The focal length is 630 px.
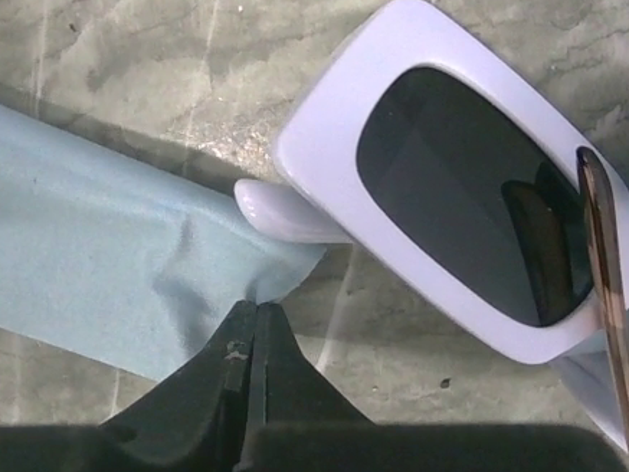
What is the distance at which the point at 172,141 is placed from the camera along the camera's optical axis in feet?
0.44

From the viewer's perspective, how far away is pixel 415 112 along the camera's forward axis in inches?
4.71

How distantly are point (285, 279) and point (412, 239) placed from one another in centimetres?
5.1

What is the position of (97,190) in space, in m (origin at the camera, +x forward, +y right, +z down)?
(0.138, -0.049, -0.010)

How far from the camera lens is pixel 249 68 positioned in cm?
12.5

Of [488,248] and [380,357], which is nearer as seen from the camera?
[488,248]

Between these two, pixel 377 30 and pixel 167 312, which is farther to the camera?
pixel 167 312

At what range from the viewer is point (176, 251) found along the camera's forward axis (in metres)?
0.14

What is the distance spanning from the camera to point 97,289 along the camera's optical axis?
0.15 m

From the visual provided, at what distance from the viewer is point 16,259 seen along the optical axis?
15.5 centimetres

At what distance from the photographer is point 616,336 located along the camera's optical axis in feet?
0.34

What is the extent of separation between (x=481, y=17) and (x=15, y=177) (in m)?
0.10

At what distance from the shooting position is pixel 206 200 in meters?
0.14

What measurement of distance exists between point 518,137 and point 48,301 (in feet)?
0.40

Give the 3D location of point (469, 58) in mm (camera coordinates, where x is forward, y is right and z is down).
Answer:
(112, 27, -31)

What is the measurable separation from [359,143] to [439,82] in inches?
0.89

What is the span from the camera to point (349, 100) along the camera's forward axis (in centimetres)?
10.2

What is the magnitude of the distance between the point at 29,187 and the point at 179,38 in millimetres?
51

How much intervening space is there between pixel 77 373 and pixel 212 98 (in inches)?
3.63

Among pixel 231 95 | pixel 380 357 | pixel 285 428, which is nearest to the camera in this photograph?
pixel 285 428

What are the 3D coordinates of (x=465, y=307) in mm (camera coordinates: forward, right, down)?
(100, 24, 11)

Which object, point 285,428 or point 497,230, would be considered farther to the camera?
point 497,230

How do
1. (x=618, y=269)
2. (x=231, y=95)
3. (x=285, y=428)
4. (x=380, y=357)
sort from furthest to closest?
(x=380, y=357) → (x=231, y=95) → (x=618, y=269) → (x=285, y=428)
